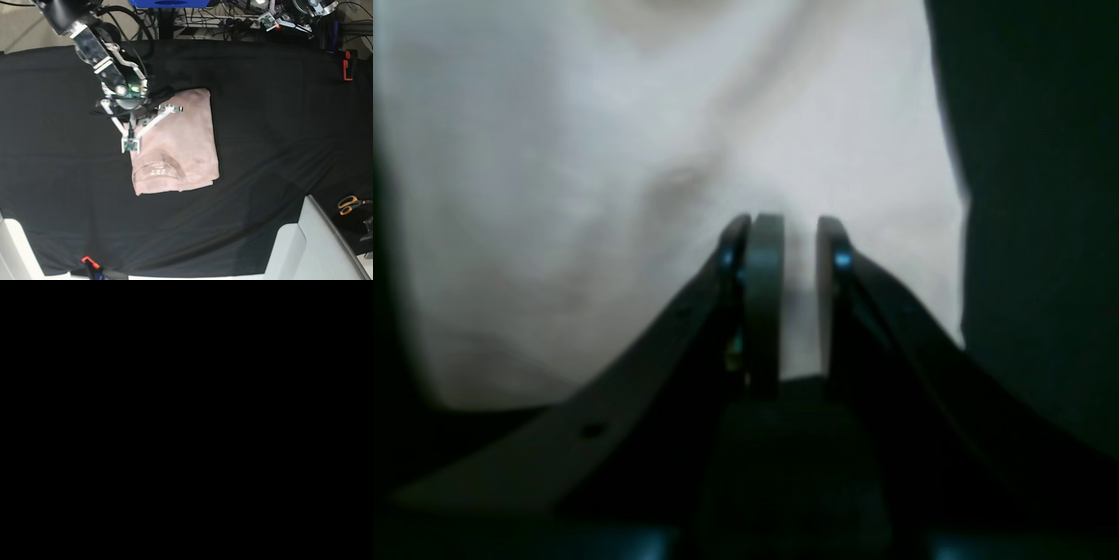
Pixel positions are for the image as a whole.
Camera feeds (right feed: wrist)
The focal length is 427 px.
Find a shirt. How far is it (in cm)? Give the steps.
Pixel: (567, 195)
Edge pixels: (386, 207), (959, 179)
Size in pixels = √((959 - 386)² + (207 - 179)²) = 574 px
Actual size ≈ 23.0 cm
Distance = focal length × actual size / size in pixels = 427 × 23.0 / 574 = 17.1 cm
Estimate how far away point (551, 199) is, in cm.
16.8
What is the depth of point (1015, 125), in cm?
15.3
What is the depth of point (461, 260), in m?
0.174
